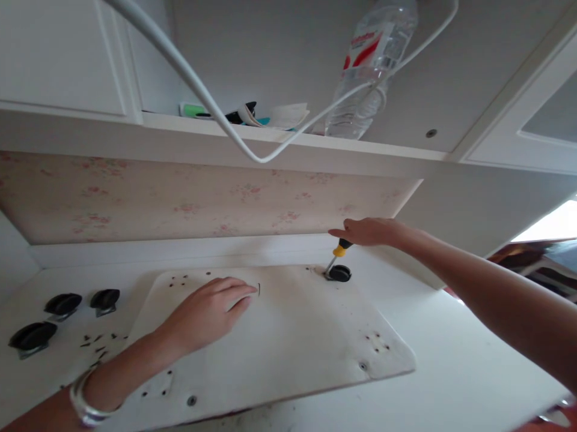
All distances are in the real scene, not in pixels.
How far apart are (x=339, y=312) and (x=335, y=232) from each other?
0.232 m

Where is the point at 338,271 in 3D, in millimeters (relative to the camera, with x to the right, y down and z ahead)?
(122, 182, 478)

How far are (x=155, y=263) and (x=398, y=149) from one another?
0.629 meters

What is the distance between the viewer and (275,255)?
2.109 ft

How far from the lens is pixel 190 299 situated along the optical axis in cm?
25.5

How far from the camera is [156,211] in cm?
50.6

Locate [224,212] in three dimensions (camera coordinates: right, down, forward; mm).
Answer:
(-205, -15, 568)

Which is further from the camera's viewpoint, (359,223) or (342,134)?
(359,223)

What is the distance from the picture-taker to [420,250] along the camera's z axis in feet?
0.848

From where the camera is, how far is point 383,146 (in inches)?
9.53

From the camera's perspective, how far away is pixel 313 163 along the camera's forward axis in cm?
54.5

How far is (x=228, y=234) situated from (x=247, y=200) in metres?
0.188

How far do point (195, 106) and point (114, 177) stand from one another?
31.8 centimetres

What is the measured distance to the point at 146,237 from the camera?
0.560 m

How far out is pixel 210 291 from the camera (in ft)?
0.846

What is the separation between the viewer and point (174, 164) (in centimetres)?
43.5

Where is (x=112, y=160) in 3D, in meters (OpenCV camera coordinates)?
(-0.401, -0.167, 0.383)

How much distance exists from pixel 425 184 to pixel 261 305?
2.537ft

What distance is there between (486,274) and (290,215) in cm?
49.8
